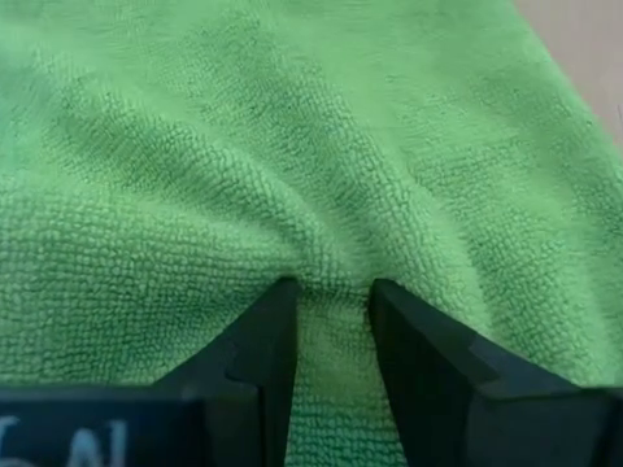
Operator: What's the distance to the surface at [465, 282] from the camera position? Measure in cm.
Robot: ~10.6 centimetres
Operator: Need depth of the surface at [288, 71] from the camera. Measure in cm.
Robot: ~13.4 centimetres
Operator: Give the depth of the surface at [462, 301] relative to the camera. Measure in cm.
Robot: ~10.4 centimetres
Operator: Checking: how far is the surface at [192, 310] from my camera right now? Measure in cm.
Robot: ~10.6 centimetres
Operator: What's the camera depth reading for the surface at [199, 223]? Measure in cm.
Robot: ~10.9 centimetres
Operator: Guess how far the surface at [107, 204] is from the lens. Measure in cm.
Robot: ~10.7 centimetres
Operator: How much distance separates the camera from the surface at [30, 184]? Measure in cm.
Robot: ~10.4 centimetres
